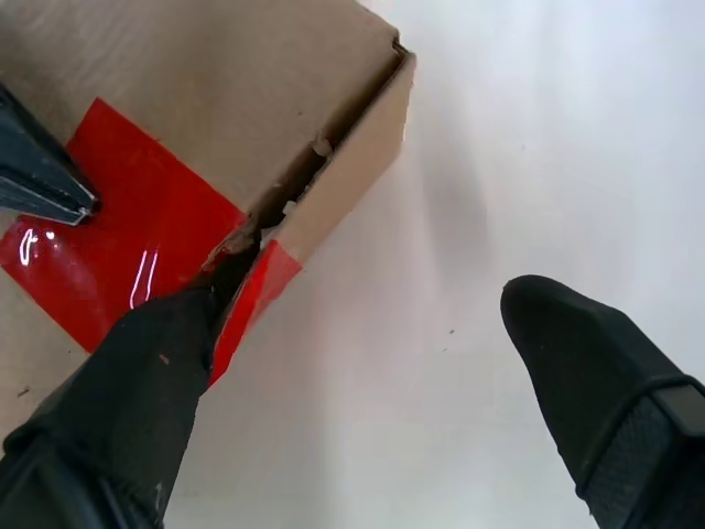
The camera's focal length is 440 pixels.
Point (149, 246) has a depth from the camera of 10.1 cm.
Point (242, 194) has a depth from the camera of 9.7 cm.
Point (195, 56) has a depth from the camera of 10.3 cm.
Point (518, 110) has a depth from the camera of 16.2 cm.
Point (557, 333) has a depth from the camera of 8.1 cm.
